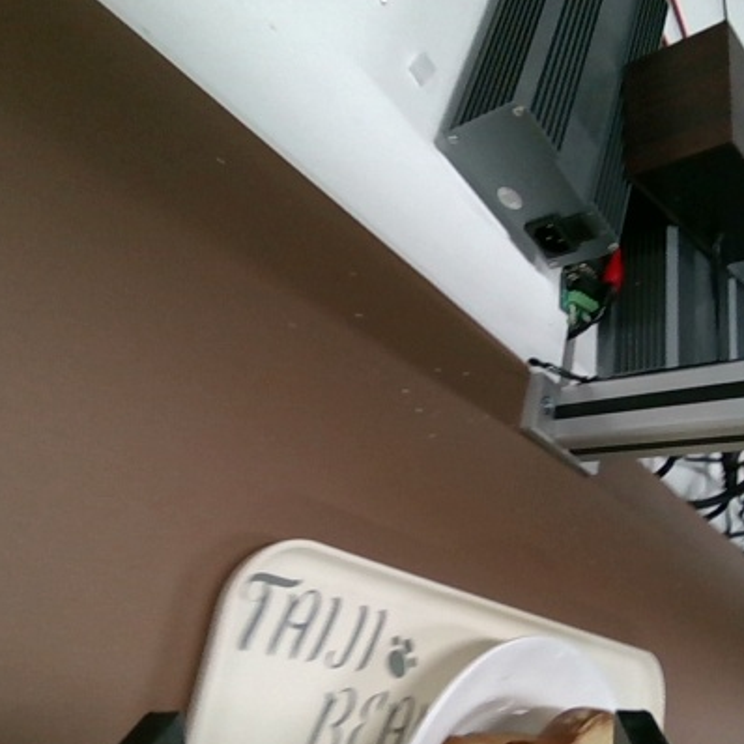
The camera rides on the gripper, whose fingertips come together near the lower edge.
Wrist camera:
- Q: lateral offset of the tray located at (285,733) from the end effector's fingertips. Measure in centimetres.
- 6 centimetres left
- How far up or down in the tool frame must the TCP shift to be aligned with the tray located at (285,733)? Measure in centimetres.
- 7 centimetres down
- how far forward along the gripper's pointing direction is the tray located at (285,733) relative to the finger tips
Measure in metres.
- Approx. 0.13 metres
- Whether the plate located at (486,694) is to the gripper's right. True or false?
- True
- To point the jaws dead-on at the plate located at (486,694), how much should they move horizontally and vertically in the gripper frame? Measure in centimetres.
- 3 centimetres right / 8 centimetres down
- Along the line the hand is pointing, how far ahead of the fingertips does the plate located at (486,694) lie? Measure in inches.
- Approx. 8 inches
